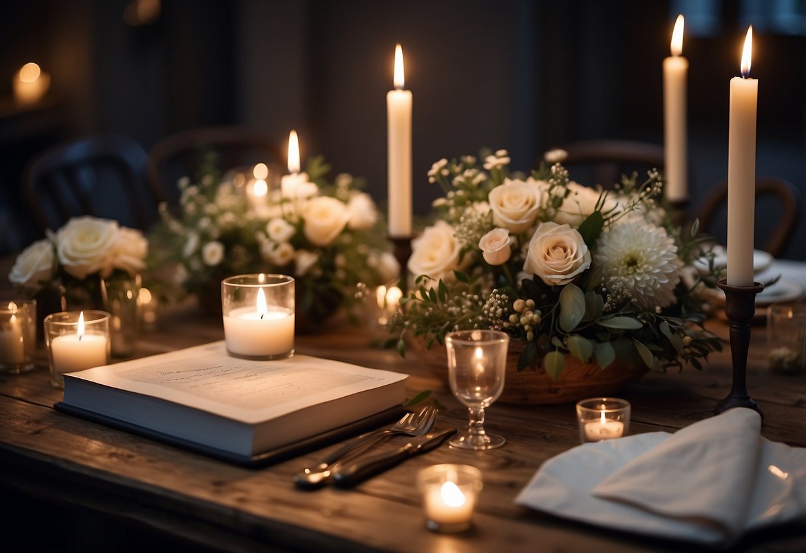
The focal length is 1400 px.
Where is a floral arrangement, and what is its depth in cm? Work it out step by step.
Pixel: (559, 268)
Edges: (418, 237), (701, 300)
Apparent span = √((701 − 418)² + (300 − 237)²) = 290 px
Real span ≈ 28.3 cm
Depth = focal length × real span / apparent span = 1400 × 28.3 / 290 = 136.6 cm
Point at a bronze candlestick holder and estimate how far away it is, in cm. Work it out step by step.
Pixel: (739, 341)
Edges: (737, 405), (741, 286)
Apparent span = √((741 − 737)² + (405 − 286)²) = 119 px
Real span ≈ 11.1 cm
Depth = focal length × real span / apparent span = 1400 × 11.1 / 119 = 130.6 cm
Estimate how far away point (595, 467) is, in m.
1.150
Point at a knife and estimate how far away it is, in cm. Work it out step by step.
Pixel: (388, 458)
Edges: (333, 481), (455, 430)
Apparent span = √((455 − 333)² + (481 − 430)²) = 132 px
Real span ≈ 11.3 cm
Depth = focal length × real span / apparent span = 1400 × 11.3 / 132 = 119.8 cm
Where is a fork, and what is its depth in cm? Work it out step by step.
Pixel: (364, 444)
Edges: (295, 483), (437, 410)
Apparent span = √((437 − 295)² + (483 − 410)²) = 160 px
Real span ≈ 14.1 cm
Depth = focal length × real span / apparent span = 1400 × 14.1 / 160 = 123.4 cm
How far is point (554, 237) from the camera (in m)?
1.329
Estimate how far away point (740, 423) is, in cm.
116.2
